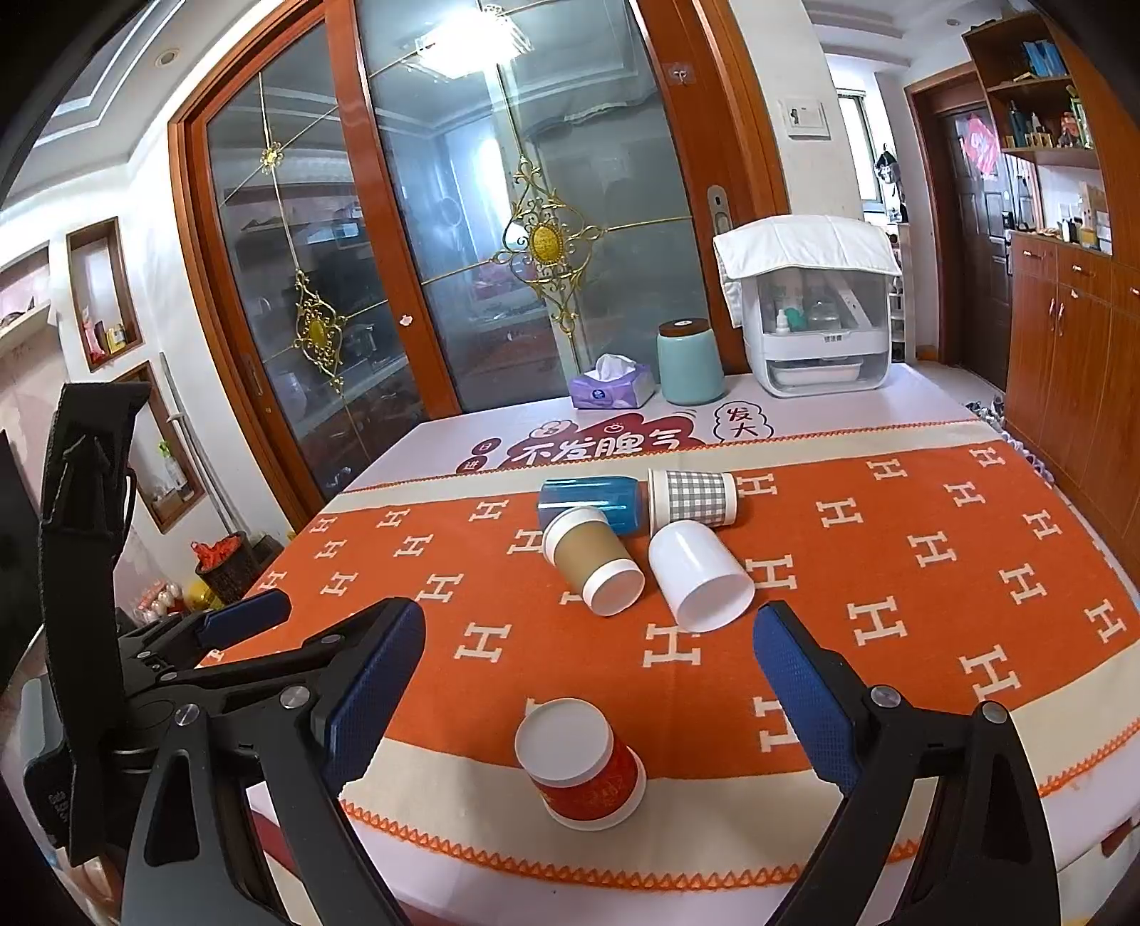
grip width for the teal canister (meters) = 0.11
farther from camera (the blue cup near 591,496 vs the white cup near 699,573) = blue cup
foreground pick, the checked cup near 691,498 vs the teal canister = checked cup
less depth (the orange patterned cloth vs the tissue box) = orange patterned cloth
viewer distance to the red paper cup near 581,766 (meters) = 0.20
